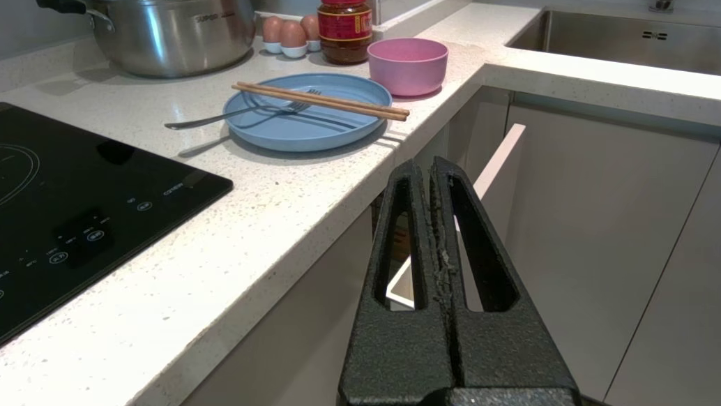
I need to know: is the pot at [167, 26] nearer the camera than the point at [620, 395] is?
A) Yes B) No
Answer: A) Yes
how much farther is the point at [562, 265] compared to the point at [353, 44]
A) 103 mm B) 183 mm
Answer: B) 183 mm
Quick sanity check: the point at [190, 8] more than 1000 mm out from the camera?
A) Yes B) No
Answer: B) No
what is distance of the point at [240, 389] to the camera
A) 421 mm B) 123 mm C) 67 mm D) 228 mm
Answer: A) 421 mm
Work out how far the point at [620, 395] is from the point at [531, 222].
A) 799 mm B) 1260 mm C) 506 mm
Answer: C) 506 mm
